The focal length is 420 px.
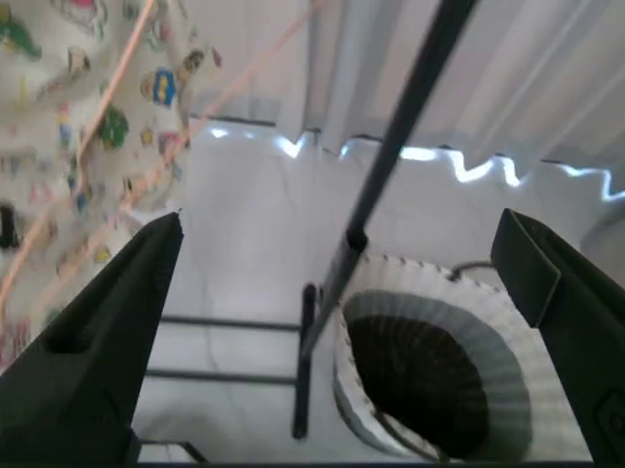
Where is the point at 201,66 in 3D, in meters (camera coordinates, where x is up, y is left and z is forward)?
(0.221, 0.148, 0.556)

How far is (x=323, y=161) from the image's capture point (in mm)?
1425

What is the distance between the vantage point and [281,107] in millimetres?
1362

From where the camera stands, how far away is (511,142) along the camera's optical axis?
1.429 meters

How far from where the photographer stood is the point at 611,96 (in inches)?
47.27

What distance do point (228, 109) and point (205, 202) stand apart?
33.5 cm

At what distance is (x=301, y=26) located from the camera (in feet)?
3.570

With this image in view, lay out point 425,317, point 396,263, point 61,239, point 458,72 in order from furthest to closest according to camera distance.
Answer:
point 458,72 → point 425,317 → point 396,263 → point 61,239

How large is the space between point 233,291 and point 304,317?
214mm

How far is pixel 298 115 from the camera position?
4.325 feet

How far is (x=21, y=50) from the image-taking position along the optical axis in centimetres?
30.5

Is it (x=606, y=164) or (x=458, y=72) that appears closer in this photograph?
(x=458, y=72)

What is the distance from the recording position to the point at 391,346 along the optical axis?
1144 mm

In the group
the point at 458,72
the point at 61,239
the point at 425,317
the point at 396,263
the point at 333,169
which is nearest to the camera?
the point at 61,239

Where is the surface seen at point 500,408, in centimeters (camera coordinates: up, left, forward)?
(-39.1, -42.0, 94.4)

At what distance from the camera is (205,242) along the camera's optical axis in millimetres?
1257

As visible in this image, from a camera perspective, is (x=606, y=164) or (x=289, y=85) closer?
(x=289, y=85)

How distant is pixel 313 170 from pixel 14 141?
111.5 centimetres

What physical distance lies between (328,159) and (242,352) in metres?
0.688

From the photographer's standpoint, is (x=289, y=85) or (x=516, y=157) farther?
(x=516, y=157)

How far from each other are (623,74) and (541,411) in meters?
0.864

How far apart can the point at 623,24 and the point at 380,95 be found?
0.609 metres

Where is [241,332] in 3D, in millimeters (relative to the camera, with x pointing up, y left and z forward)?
(-269, 195, 1158)
